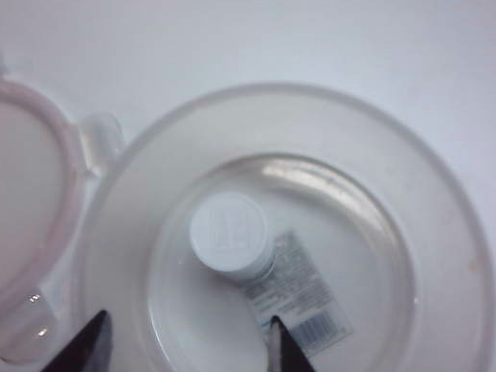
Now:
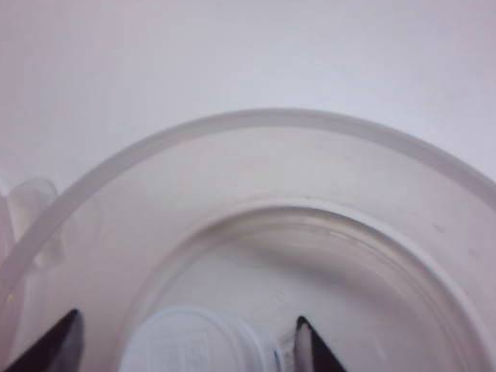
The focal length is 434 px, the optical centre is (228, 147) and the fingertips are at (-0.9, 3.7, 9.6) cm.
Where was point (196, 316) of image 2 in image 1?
[241, 198]
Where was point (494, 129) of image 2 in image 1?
[441, 112]
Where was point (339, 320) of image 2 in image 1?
[315, 231]
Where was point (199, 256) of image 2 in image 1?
[220, 182]
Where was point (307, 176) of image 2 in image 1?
[303, 134]
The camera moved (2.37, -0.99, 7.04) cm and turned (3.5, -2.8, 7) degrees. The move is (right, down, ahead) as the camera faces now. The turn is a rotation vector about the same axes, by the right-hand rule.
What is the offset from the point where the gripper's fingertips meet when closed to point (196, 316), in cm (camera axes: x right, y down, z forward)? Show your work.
Match in image 1: (241, 198)
Lens distortion: small
Corrected for the turn = (241, 198) rotated by (-3.5, 2.8, -7) degrees = (270, 222)
Parallax in y = 222 - 316 = -94 px
Pixels from centre = 222 - 147 = 75 px
Depth = (focal length * move down - pixels from centre * move ahead) / parallax = (434 * (-0.99) - 75 * 7.04) / (-94) = (-429.66 - 528) / (-94) = -957.66 / (-94) = 10.2 cm
Right of the camera = (x - centre x) * depth / focal length = (196 - 228) * 10.2 / 434 = -0.8 cm
Down from the camera = (y - centre y) * depth / focal length = (316 - 147) * 10.2 / 434 = 4.0 cm
From the fingertips = (right, down, depth) - fingertips = (-0.8, 4.0, 10.2) - (-0.9, 3.7, 9.6) = (0.1, 0.3, 0.6) cm
If I closed now, would that point be between the fingertips? yes
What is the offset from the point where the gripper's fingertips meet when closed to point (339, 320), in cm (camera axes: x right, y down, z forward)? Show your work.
Match in image 1: (315, 231)
Lens distortion: small
Corrected for the turn = (315, 231) rotated by (-3.5, 2.8, -7) degrees = (350, 247)
Parallax in y = 247 - 320 = -73 px
Pixels from centre = 247 - 147 = 100 px
Depth = (focal length * move down - pixels from centre * move ahead) / parallax = (434 * (-0.99) - 100 * 7.04) / (-73) = (-429.66 - 704) / (-73) = -1133.66 / (-73) = 15.5 cm
Right of the camera = (x - centre x) * depth / focal length = (339 - 228) * 15.5 / 434 = 4.0 cm
Down from the camera = (y - centre y) * depth / focal length = (320 - 147) * 15.5 / 434 = 6.2 cm
From the fingertips = (right, down, depth) - fingertips = (4.0, 6.2, 15.5) - (-0.9, 3.7, 9.6) = (4.9, 2.5, 5.9) cm
If I closed now, would that point be between the fingertips? no
